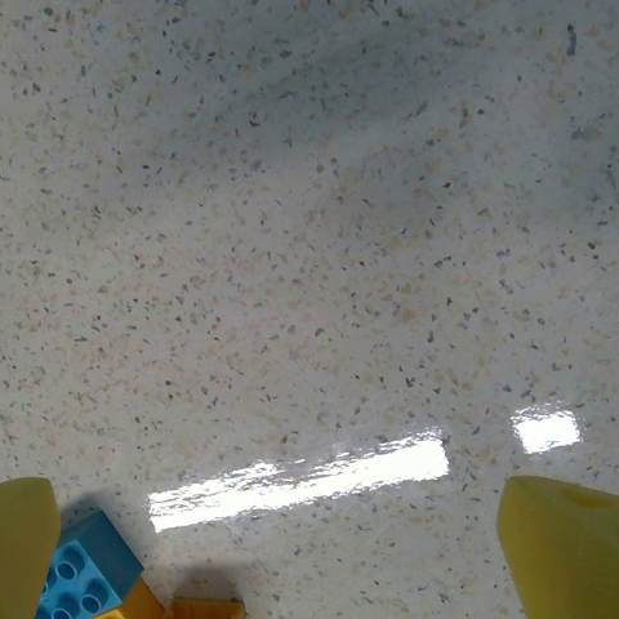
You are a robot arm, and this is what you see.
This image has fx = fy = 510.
distance left right from fingers to the blue brick at (x=81, y=580)? [millimeters] Answer in JSON. Count right as positive.
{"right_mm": -75}
what's the forward distance to the blue brick at (x=81, y=580) from the fingertips along the gripper's pointing direction
[millimeters] Answer in JSON.
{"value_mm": 61}
Up or down in the image to point at the blue brick at (x=81, y=580)? Answer in JSON.
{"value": "down"}
